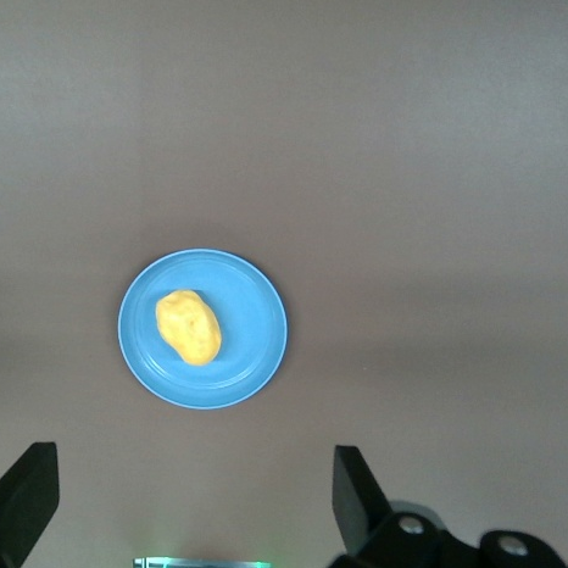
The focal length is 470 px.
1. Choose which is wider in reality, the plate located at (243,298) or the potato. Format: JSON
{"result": "plate"}
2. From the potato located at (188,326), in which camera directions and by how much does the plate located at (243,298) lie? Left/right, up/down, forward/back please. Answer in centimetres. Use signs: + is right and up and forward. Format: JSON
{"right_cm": 6.1, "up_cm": 2.9, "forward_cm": 4.2}
